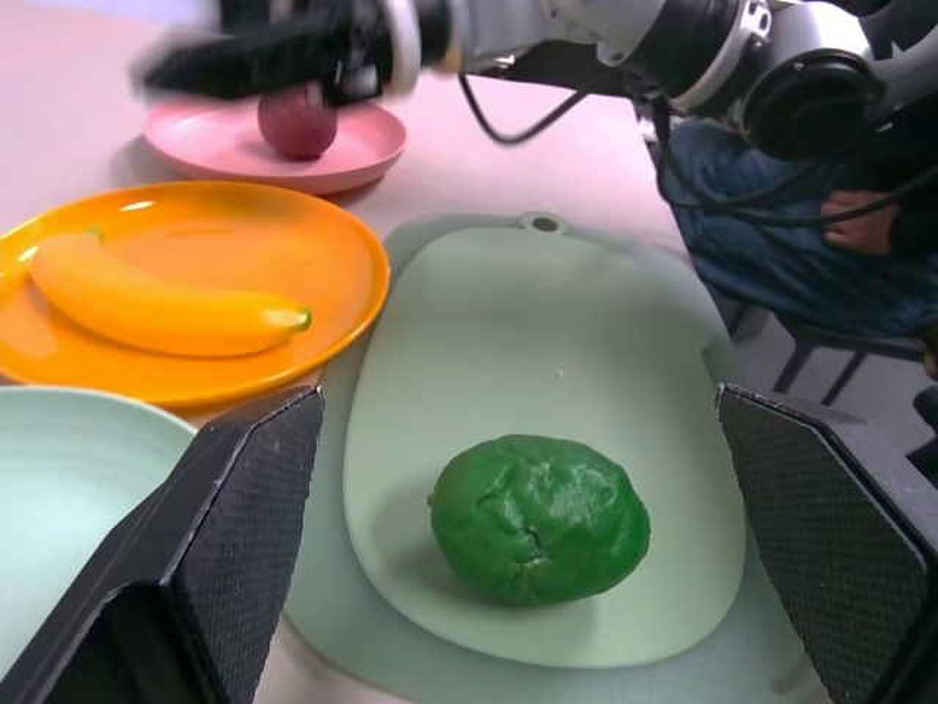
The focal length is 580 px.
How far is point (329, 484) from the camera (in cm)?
21.5
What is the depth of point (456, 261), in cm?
35.2
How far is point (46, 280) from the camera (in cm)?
26.3
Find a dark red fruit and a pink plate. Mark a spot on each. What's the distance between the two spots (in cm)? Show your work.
Dark red fruit: at (296, 121), depth ≈ 42.4 cm
Pink plate: at (222, 143), depth ≈ 45.1 cm
Offset across the image ≈ 6.8 cm
Depth offset = 45.1 − 42.4 = 2.7 cm
Straight-line distance = √(offset across the image² + depth offset²) = √(6.8² + 2.7²) = 7.3 cm
